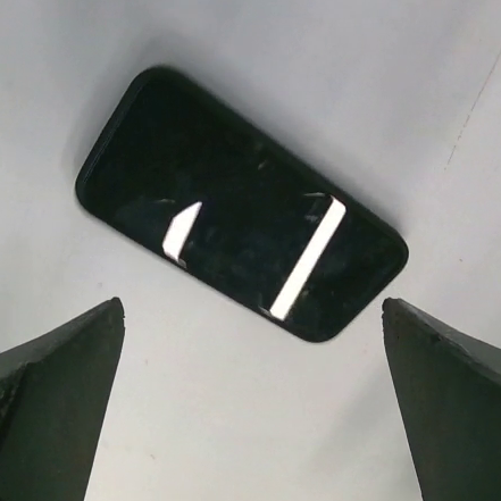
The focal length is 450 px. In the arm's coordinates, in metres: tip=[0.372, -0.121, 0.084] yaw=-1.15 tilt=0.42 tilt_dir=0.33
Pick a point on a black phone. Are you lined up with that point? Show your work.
Black phone: at (180, 174)
Spot straight below the gripper: (245, 229)
Error right in the image ≈ -0.029 m
Error up in the image ≈ 0.028 m
Image right, in the arm's axes = (cos(yaw), sin(yaw)) = (cos(-1.15), sin(-1.15)) = (0.408, -0.913)
Image up, in the arm's axes = (-sin(yaw), cos(yaw)) = (0.913, 0.408)
Move = error right × image right + error up × image up = -0.029 × (0.408, -0.913) + 0.028 × (0.913, 0.408) = (0.014, 0.038) m
Goal = tip + move = (0.372, -0.121) + (0.014, 0.038) = (0.386, -0.083) m
Distance to move = √(0.014² + 0.038²) = 0.040 m
Lined up (within 0.02 m)? 0.040 ≥ 0.02, so no
